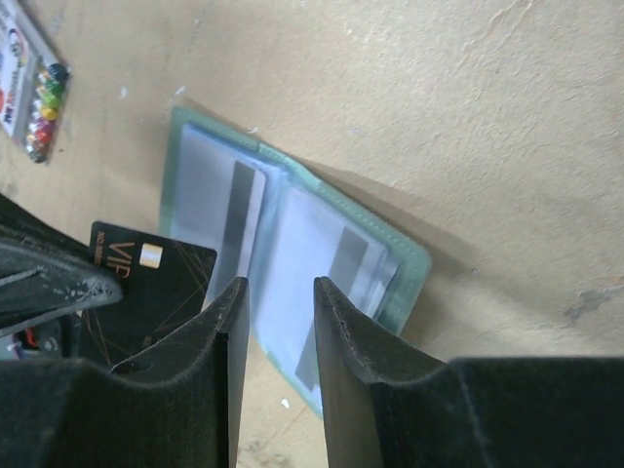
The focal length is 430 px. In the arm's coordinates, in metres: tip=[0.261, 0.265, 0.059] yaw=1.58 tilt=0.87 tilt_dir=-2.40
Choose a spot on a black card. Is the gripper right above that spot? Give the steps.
Black card: pixel (163, 267)
Spot straight below the gripper: (336, 257)
Offset right in the picture ~ -0.068 m
Offset up in the picture ~ -0.008 m
Picture right, in the arm's axes = (cos(yaw), sin(yaw)) = (cos(1.58), sin(1.58)) = (-0.009, 1.000)
Picture up, in the arm's axes = (-sin(yaw), cos(yaw)) = (-1.000, -0.009)
Move = offset right * picture right + offset up * picture up = -0.068 * (-0.009, 1.000) + (-0.008) * (-1.000, -0.009) = (0.009, -0.068) m
Target = tip + move = (0.261, 0.265) + (0.009, -0.068) = (0.270, 0.197) m
Distance to move = sqrt(0.009**2 + (-0.068)**2) = 0.069 m
Lined up (within 0.02 m)? 0.069 >= 0.02, so no
